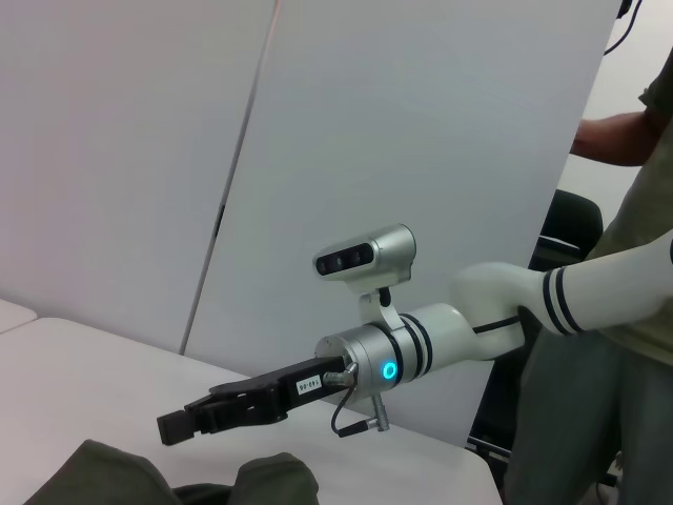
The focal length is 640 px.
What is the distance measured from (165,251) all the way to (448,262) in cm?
35.2

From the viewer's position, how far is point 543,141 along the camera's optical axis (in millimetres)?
759

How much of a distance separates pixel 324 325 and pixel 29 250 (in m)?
0.384

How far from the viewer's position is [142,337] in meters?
0.820

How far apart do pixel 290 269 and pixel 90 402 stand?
0.281 meters

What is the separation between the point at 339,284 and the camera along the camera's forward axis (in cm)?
79.7

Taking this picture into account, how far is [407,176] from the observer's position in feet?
2.531

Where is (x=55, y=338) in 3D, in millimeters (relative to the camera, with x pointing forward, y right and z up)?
(749, -317, -95)

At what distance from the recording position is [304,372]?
517 mm

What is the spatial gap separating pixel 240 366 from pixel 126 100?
35.6cm

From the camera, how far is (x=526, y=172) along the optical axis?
765 mm

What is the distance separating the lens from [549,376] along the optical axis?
1135mm

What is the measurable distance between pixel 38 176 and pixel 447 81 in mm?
512

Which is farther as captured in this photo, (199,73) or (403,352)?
(199,73)

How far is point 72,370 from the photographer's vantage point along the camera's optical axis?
679 mm

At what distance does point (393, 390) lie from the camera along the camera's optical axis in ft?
2.658

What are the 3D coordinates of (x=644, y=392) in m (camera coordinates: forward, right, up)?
(0.998, 0.485, -0.211)

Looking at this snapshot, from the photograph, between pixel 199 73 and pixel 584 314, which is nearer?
pixel 584 314

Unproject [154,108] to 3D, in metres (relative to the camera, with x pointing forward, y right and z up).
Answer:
(0.778, -0.211, 0.178)

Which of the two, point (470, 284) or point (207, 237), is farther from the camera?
point (207, 237)

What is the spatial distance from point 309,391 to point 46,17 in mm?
569
